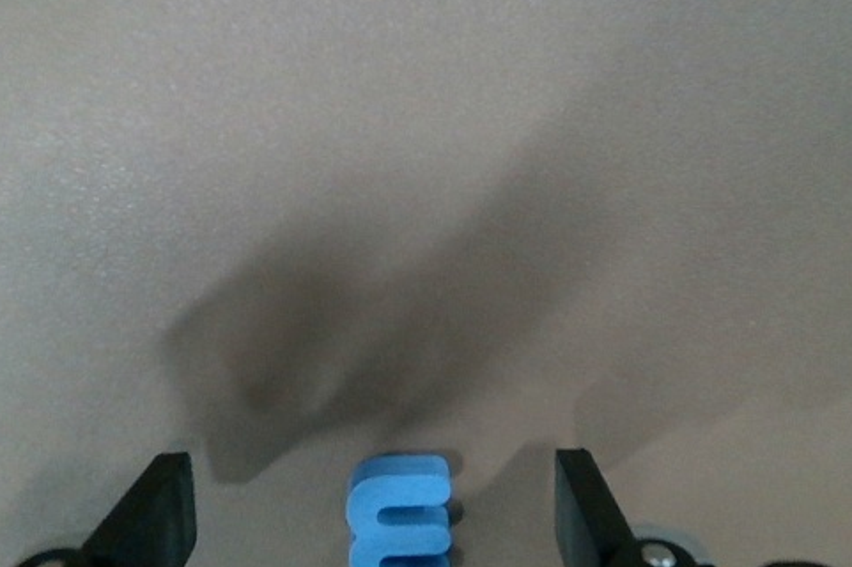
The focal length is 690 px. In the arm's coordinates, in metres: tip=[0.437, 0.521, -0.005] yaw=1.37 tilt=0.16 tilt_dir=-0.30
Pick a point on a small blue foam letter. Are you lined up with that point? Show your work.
Small blue foam letter: at (399, 493)
Going straight down, the gripper lands at: (375, 466)
Gap right in the picture ~ 0.006 m
Gap up in the picture ~ -0.001 m
Picture right, in the arm's axes = (cos(yaw), sin(yaw)) = (cos(1.37), sin(1.37)) = (0.199, 0.980)
Picture up, in the arm's axes = (-sin(yaw), cos(yaw)) = (-0.980, 0.199)
Move = gap right * picture right + gap up * picture up = 0.006 * (0.199, 0.980) + (-0.001) * (-0.980, 0.199) = (0.002, 0.006) m
Target = tip + move = (0.437, 0.521) + (0.002, 0.006) = (0.439, 0.527) m
Length of the move = sqrt(0.002**2 + 0.006**2) = 0.006 m
Lined up (within 0.02 m)? 0.006 < 0.02, so yes
